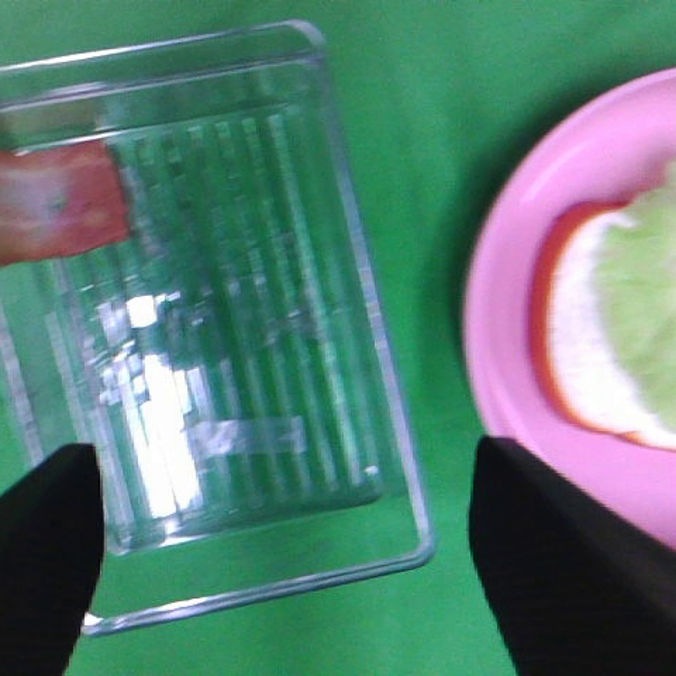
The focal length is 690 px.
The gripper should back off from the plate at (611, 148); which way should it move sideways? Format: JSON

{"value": "left"}

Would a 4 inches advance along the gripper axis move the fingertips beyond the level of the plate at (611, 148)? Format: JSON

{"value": false}

